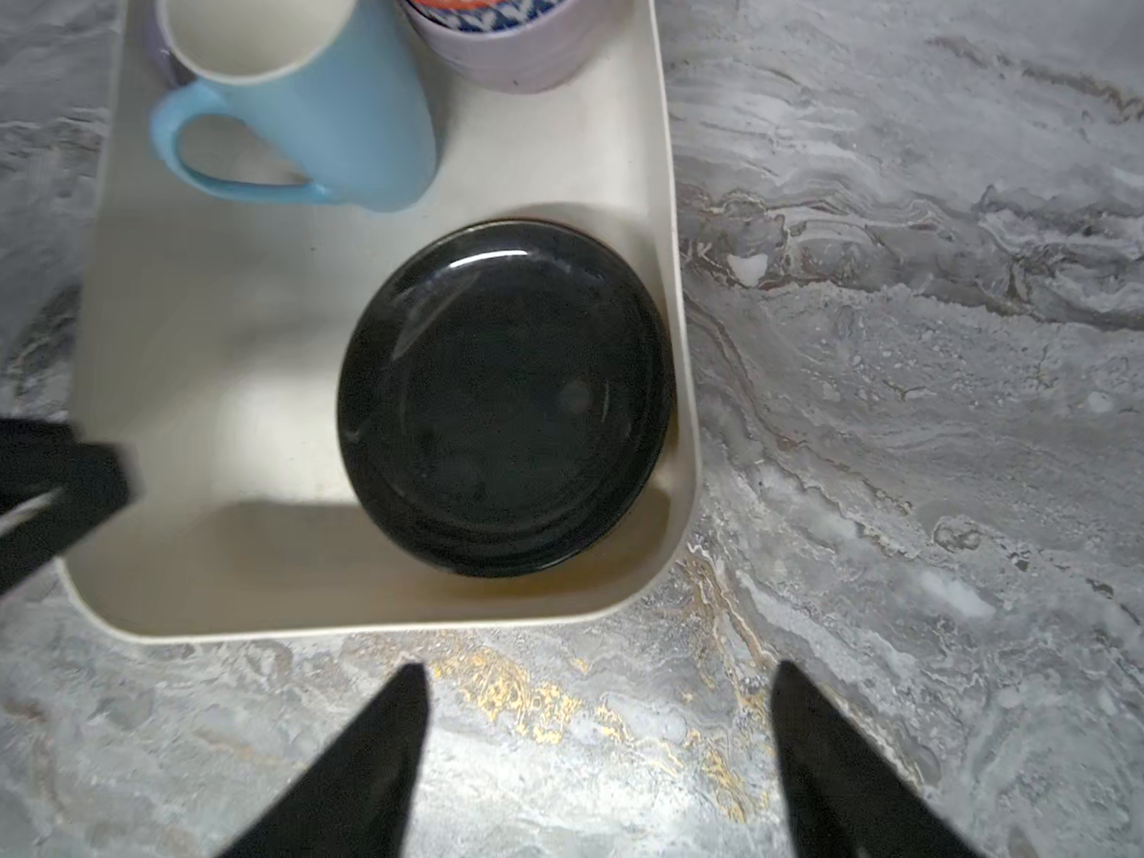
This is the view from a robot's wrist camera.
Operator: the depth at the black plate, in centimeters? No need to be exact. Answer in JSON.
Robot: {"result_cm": 23}
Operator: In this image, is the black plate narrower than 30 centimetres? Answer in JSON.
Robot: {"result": true}
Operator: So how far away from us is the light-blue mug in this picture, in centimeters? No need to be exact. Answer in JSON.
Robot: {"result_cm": 18}
